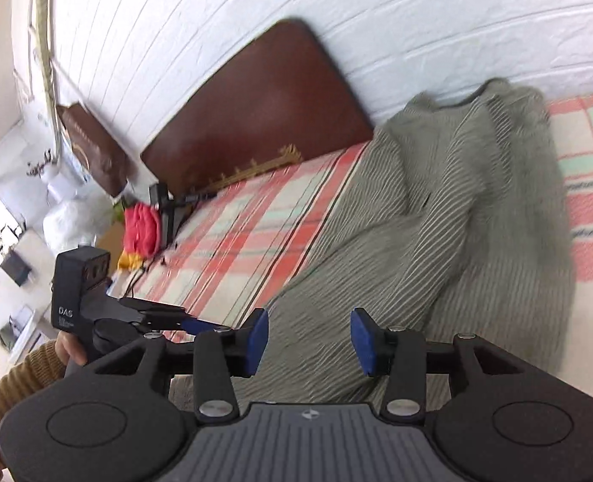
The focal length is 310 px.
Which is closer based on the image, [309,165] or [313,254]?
[313,254]

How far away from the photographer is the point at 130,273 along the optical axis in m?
0.824

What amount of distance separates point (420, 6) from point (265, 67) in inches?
10.33

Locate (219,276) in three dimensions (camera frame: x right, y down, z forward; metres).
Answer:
(-0.114, 0.053, 0.463)

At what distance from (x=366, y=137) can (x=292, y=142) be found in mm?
150

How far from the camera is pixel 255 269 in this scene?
1.340ft

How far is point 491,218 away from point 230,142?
0.571 m

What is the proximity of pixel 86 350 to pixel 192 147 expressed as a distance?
1.994 ft

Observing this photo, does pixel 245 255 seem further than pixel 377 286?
Yes

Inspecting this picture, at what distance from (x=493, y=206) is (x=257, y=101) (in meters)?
0.446

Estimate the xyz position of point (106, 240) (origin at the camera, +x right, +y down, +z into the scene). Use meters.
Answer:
(-0.805, -0.002, 1.186)

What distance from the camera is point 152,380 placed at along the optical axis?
0.064 metres

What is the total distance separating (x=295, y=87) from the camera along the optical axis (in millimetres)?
464

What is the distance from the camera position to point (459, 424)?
0.044 m

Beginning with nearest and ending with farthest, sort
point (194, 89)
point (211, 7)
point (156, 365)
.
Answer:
point (156, 365) < point (211, 7) < point (194, 89)

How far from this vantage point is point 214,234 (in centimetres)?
60.6

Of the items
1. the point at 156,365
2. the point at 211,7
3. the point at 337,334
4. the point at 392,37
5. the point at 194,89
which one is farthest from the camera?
the point at 194,89

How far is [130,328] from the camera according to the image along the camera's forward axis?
0.239 meters

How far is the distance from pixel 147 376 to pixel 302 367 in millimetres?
174

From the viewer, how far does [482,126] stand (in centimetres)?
27.2

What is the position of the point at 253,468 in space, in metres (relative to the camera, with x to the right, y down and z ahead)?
(-0.007, 0.034, 0.039)

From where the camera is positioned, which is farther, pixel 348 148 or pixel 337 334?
pixel 348 148

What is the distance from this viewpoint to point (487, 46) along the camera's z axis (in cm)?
27.5
